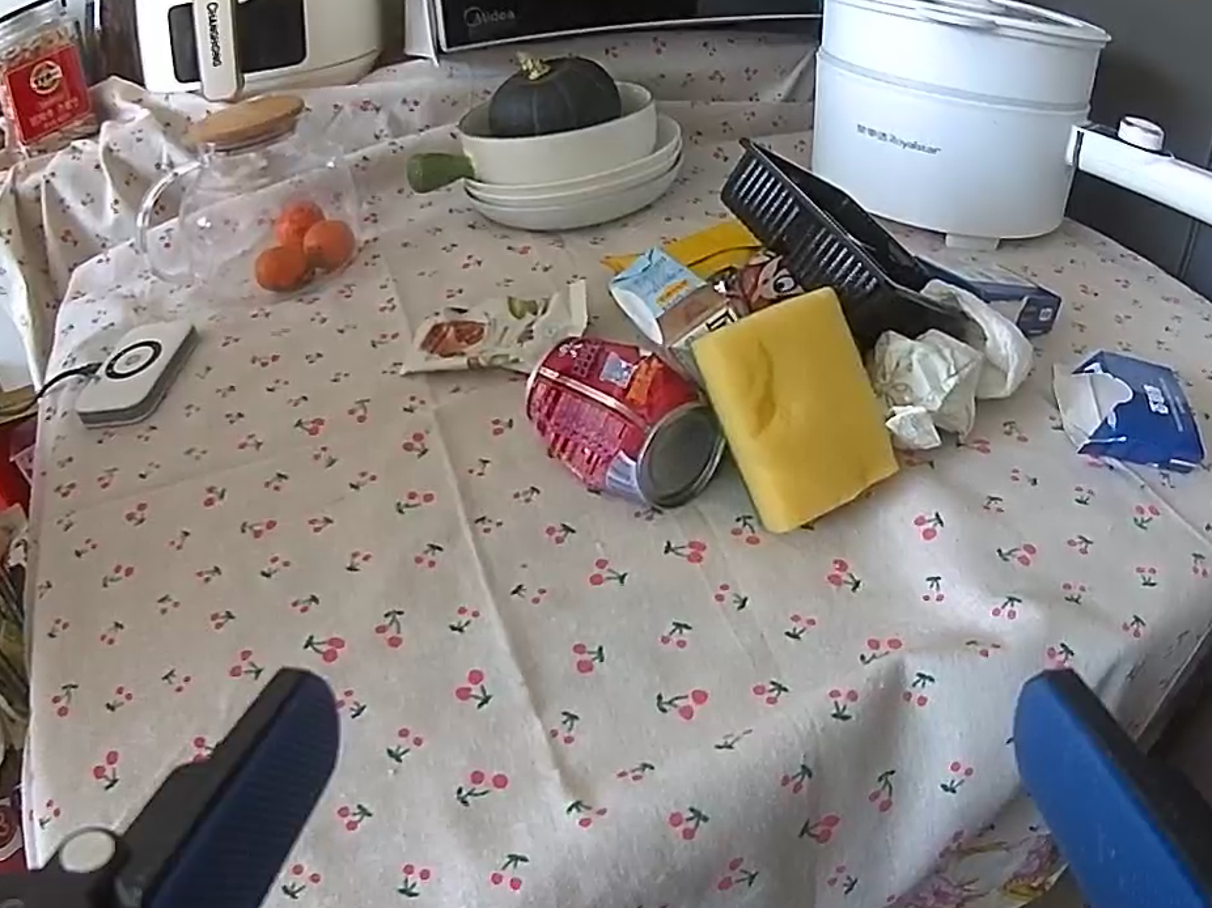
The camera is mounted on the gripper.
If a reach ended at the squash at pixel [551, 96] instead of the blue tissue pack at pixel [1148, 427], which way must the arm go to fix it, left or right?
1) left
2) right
2)
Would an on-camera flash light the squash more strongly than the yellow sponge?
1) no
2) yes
1)
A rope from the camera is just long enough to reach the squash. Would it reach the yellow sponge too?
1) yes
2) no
1)
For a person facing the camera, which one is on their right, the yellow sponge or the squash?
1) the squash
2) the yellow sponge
1)
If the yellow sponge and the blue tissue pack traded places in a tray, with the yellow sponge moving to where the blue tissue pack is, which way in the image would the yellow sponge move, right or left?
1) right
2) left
1)
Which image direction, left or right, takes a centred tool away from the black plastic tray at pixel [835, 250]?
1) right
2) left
2)
